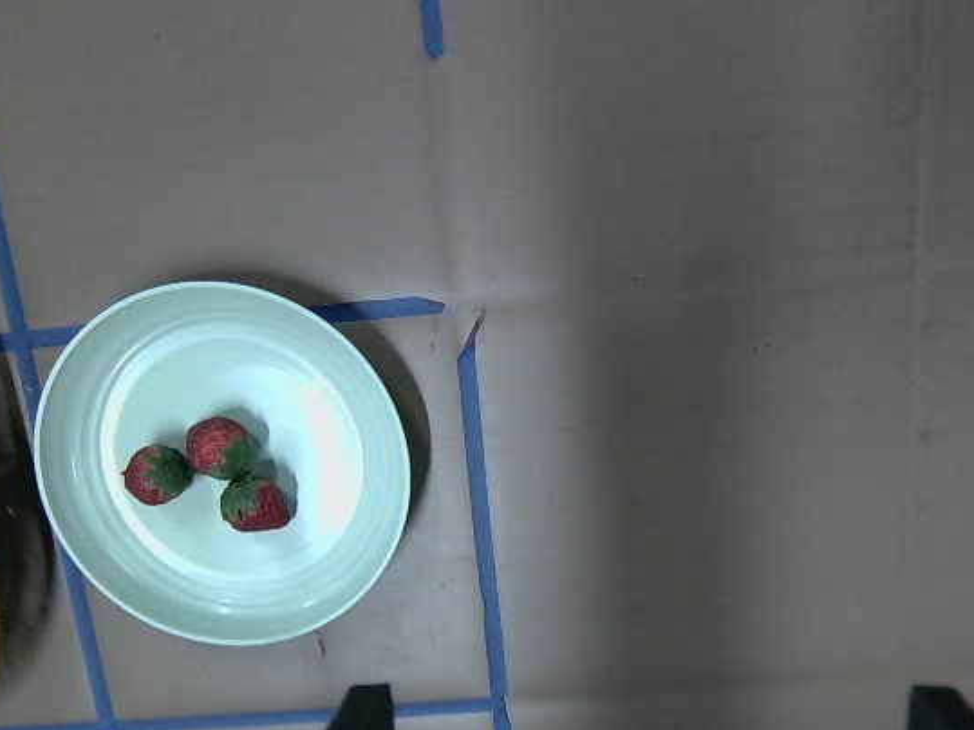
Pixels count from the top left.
Determine the physical width of the mint-green plate located at column 179, row 353. Tell me briefly.
Roughly 8.0 in.

How far does the mint-green plate located at column 179, row 353 lie from the point of view of this shot? Answer in a sentence.
The depth is 18.3 in.

